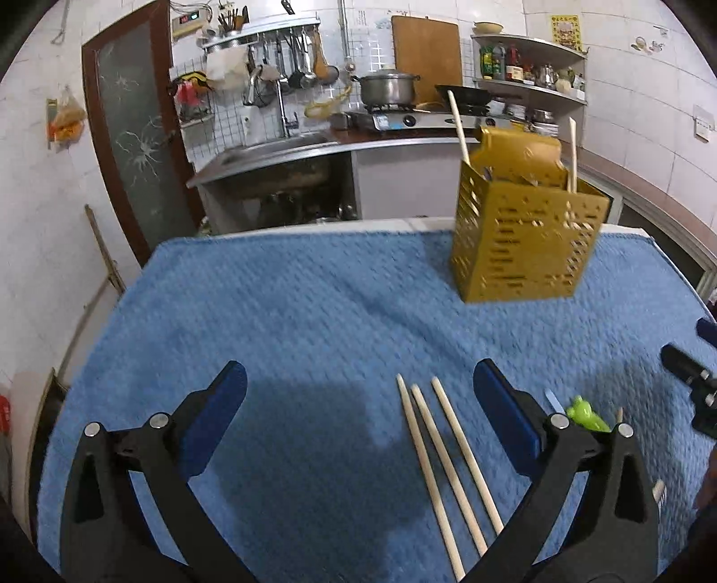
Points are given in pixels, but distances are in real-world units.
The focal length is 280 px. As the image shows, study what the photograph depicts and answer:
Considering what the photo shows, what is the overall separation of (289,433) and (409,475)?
9.2 cm

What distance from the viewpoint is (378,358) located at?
0.228 m

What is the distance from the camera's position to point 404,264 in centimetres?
32.5

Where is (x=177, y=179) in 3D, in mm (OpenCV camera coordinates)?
(-1054, -622, 1284)

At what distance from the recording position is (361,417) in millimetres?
189

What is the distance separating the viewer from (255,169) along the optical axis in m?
0.930

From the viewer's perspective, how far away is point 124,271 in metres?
1.461

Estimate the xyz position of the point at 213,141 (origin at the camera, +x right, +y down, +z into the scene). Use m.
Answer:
(-0.783, -0.788, 1.210)

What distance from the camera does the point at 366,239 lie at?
0.372 meters

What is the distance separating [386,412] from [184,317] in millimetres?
250

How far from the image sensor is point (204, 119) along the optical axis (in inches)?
39.59

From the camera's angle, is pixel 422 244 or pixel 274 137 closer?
pixel 422 244

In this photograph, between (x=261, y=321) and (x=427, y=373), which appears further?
(x=261, y=321)

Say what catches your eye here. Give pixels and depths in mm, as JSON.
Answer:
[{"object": "yellow perforated plastic utensil holder", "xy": [524, 242], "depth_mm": 219}, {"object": "blue textured towel", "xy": [313, 305], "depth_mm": 283}]

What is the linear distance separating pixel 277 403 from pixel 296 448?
42 millimetres

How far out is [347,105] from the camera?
1.253 meters

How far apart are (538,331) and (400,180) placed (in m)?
0.984

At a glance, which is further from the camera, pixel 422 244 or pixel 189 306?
pixel 422 244
